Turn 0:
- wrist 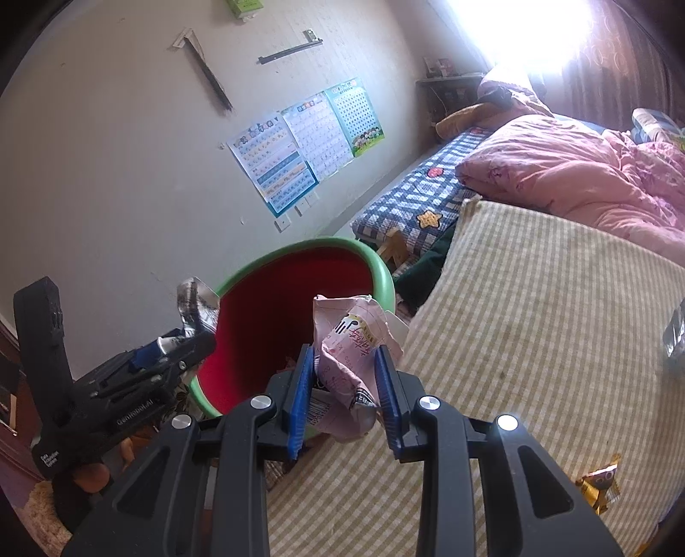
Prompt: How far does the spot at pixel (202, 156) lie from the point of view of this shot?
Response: Somewhere near 1.119 meters.

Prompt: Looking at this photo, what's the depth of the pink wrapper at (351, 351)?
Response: Looks like 0.110 meters.

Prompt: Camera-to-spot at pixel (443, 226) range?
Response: I'd say 0.794 meters.

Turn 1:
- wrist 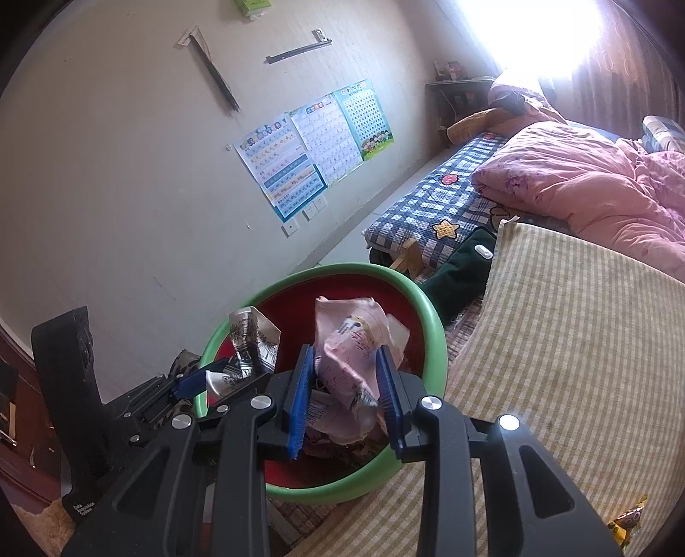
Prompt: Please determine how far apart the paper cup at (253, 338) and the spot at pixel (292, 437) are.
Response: Approximately 0.117 meters.

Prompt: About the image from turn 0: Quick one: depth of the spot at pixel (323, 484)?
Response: Its depth is about 0.170 meters.

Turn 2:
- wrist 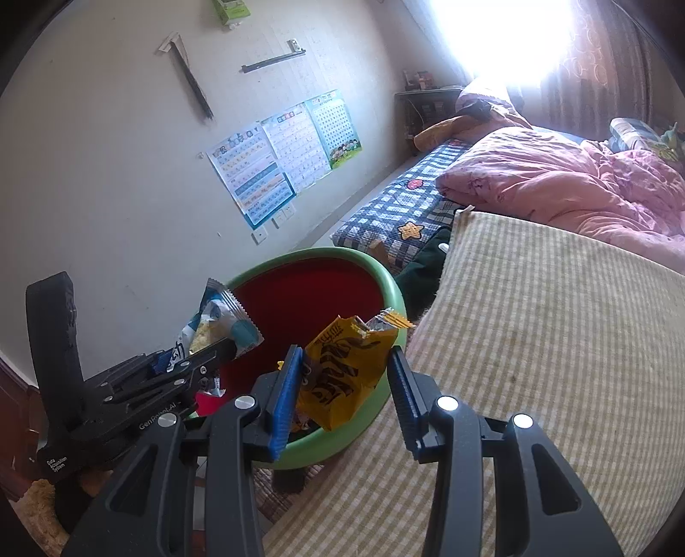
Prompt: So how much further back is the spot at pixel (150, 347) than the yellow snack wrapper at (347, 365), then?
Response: That's about 1.094 meters.

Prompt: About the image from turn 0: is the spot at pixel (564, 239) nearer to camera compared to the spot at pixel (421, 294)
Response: Yes

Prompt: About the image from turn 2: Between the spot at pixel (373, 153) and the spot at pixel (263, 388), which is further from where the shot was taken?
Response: The spot at pixel (373, 153) is the farther one.

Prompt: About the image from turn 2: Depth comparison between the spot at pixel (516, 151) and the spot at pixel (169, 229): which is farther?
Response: The spot at pixel (169, 229) is the farther one.

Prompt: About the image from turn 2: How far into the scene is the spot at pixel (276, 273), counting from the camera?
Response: Estimated at 0.322 meters.

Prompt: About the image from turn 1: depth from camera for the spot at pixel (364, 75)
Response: I'd say 1.438 meters.

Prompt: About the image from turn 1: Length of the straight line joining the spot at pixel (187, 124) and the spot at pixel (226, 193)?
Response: Roughly 0.451 meters in a straight line.

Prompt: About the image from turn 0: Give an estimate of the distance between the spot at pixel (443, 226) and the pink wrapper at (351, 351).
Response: It's about 0.792 meters.

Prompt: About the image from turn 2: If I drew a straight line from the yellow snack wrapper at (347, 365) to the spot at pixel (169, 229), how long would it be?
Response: I get 1.400 meters.

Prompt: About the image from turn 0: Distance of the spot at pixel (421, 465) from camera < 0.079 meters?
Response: No

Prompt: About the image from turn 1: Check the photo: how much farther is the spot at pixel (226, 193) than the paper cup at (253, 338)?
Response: Close to 1.063 meters.

